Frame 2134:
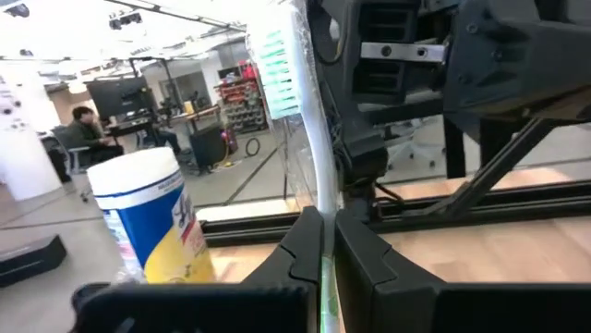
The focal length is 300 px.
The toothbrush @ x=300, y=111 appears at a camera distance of 10.6 cm.
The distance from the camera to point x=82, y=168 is 361.7 cm.
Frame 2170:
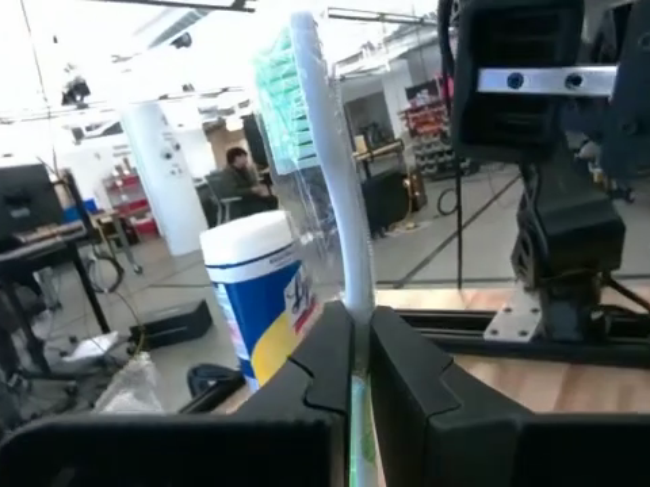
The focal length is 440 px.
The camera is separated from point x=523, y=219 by 42.1 cm.
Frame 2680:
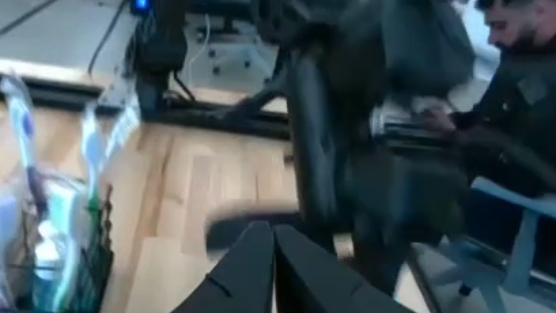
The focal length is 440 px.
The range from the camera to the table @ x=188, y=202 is 56.9 cm.
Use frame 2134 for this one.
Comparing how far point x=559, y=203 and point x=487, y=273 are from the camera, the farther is point x=559, y=203.
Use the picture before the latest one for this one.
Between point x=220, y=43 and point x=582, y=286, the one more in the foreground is point x=582, y=286.
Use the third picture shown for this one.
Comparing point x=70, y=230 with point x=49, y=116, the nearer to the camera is point x=70, y=230.
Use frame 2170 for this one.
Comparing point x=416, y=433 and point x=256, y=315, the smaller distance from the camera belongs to point x=416, y=433.
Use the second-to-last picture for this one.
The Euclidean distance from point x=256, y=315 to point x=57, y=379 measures 290.3 cm.
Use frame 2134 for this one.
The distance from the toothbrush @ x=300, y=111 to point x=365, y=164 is 35.4 cm.
